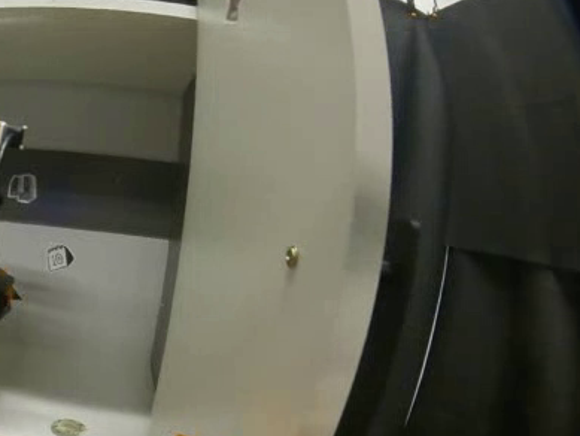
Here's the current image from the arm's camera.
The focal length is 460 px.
Q1. what is distance of pixel (x=363, y=265) to the camera
No need to be exact. Tell me briefly.
A1. Measured from the camera, pixel (x=363, y=265) is 142 mm away.

Q2. At what distance from the camera does pixel (x=397, y=199) appear? No need to be exact. Tell me briefly.
A2. Looking through the camera, pixel (x=397, y=199) is about 1104 mm away.

Q3. What is the distance between the camera and pixel (x=91, y=175)? No need to be exact. Tell me briefly.
A3. The distance between the lens and pixel (x=91, y=175) is 592 mm.

Q4. What's the z-distance of pixel (x=70, y=208) from the camera? No need to be exact. Tell me briefly.
A4. Judging by eye, pixel (x=70, y=208) is 583 mm from the camera.

Q5. Please estimate how far pixel (x=117, y=167) lies from pixel (x=397, y=199). No need to be exact. Tell me briefly.
A5. The straight-line distance between pixel (x=117, y=167) and pixel (x=397, y=199) is 728 mm.

Q6. How far off is pixel (x=117, y=167) from whoever took this picture? No need to be exact. Answer in a sentence.
A6. The estimated depth of pixel (x=117, y=167) from the camera is 605 mm.

